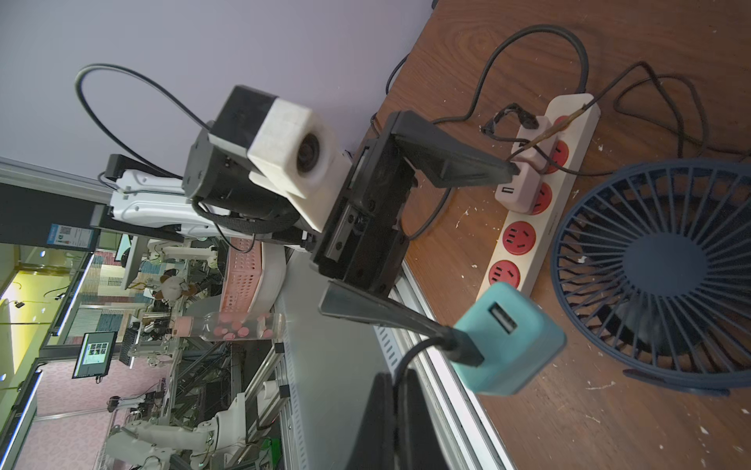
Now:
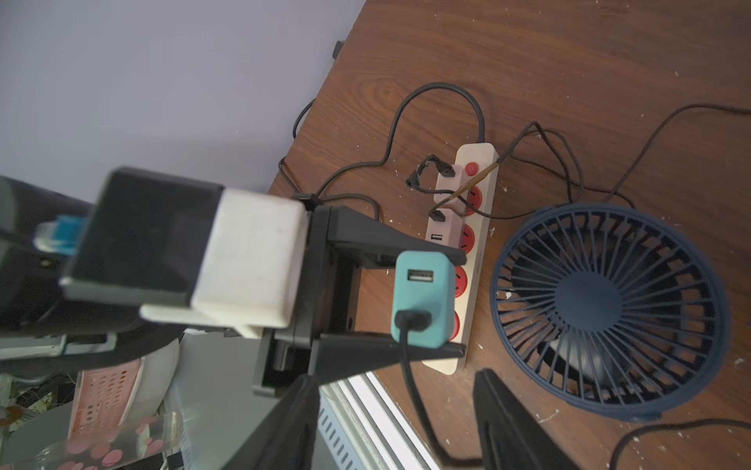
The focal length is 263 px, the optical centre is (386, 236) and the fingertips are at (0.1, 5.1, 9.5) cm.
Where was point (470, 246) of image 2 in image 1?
[545, 205]
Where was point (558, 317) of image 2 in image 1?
[627, 282]
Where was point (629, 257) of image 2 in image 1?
[731, 222]
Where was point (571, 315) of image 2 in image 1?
[639, 275]
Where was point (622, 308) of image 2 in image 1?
[705, 276]
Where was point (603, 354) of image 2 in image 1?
[669, 321]
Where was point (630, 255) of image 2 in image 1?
[732, 219]
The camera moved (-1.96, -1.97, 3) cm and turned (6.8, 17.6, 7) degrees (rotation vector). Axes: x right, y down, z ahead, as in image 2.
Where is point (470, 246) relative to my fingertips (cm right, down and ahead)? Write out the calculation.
In image 1: (545, 205)
Lens distortion: small
With the camera's turn undone = (545, 205) rotated by (-6.8, -17.6, -7) degrees = (446, 226)
Shift in x = 446 - 470 = -24 px
Pixels from centre = 446 - 386 = 60 px
Depth = (focal length × move right - pixels from centre × move ahead) / shift = (263 × (-1.96) - 60 × 3) / (-24) = (-515.48 - 180) / (-24) = -695.48 / (-24) = 29.0 cm
Right of the camera = (x - centre x) × depth / focal length = (470 - 386) × 29.0 / 263 = 9.3 cm
Down from the camera = (y - centre y) × depth / focal length = (246 - 236) × 29.0 / 263 = 1.1 cm
Offset = (right, down, depth) - fingertips = (9.3, 1.1, 29.0) - (0.1, 5.1, 9.5) = (9.2, -4.0, 19.5) cm
Between the fingers? no
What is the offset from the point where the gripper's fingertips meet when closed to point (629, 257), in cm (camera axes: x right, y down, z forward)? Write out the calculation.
In image 1: (731, 222)
Lens distortion: small
With the camera's turn undone = (731, 222) rotated by (-6.8, -17.6, -7) degrees = (568, 226)
Shift in x = 568 - 629 = -61 px
Pixels from centre = 568 - 386 = 182 px
Depth = (focal length × move right - pixels from centre × move ahead) / shift = (263 × (-1.96) - 182 × 3) / (-61) = (-515.48 - 546) / (-61) = -1061.48 / (-61) = 17.4 cm
Right of the camera = (x - centre x) × depth / focal length = (629 - 386) × 17.4 / 263 = 16.1 cm
Down from the camera = (y - centre y) × depth / focal length = (257 - 236) × 17.4 / 263 = 1.4 cm
Offset = (right, down, depth) - fingertips = (16.1, 1.4, 17.4) - (0.1, 5.1, 9.5) = (16.0, -3.7, 7.9) cm
Between the fingers? no
